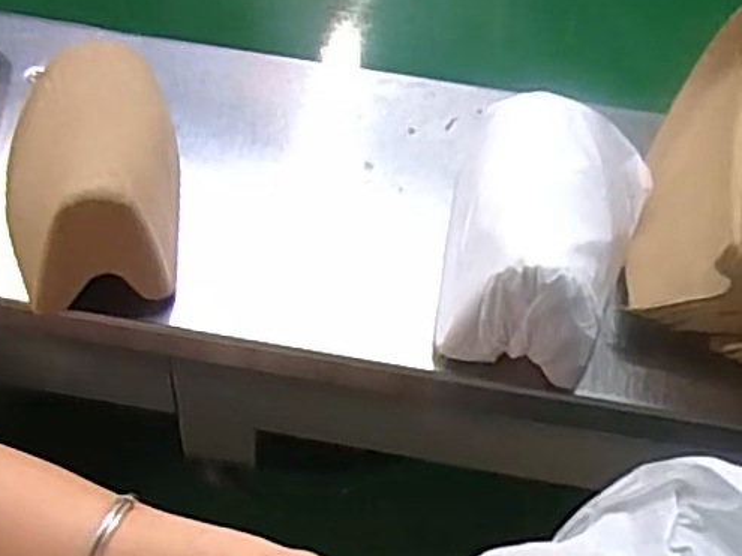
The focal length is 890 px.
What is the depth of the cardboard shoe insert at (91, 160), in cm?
55.9
